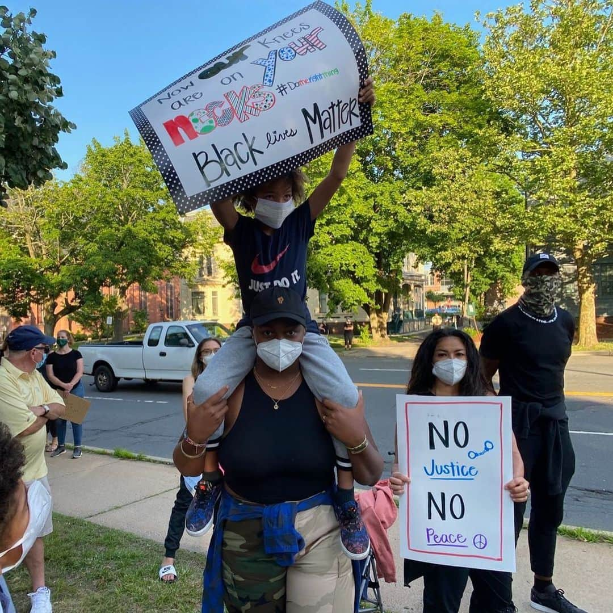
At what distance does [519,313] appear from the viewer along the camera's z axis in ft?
11.5

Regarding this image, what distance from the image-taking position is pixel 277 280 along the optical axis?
7.59 feet

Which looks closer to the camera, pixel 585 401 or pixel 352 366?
pixel 585 401

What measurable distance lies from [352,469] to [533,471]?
6.26 feet

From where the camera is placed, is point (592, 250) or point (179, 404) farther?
point (592, 250)

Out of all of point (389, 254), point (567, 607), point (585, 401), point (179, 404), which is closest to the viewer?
point (567, 607)

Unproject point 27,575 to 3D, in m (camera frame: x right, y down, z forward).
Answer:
(-2.16, 2.08, 4.13)

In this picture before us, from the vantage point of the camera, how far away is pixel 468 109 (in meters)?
23.6

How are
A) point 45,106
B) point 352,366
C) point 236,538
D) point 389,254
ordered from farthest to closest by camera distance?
point 389,254 > point 352,366 > point 45,106 > point 236,538

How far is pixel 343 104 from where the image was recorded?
7.20 feet

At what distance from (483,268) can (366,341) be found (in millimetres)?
6860

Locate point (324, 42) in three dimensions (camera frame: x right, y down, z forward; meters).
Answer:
(0.07, -1.05, 2.13)

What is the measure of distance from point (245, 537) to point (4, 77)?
158 inches

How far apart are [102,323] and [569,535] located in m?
39.4

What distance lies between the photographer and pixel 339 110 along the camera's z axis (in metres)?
2.20

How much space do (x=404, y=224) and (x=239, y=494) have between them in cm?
2258

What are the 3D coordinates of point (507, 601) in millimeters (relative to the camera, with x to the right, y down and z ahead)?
(1114, 1632, 2961)

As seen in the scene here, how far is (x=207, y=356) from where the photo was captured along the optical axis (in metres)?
4.38

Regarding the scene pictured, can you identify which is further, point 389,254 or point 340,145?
point 389,254

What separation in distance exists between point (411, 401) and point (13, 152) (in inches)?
156

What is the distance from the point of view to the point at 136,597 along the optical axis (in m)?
3.71

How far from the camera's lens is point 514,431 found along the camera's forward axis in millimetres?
3305

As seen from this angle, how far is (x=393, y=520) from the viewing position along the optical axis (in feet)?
10.3
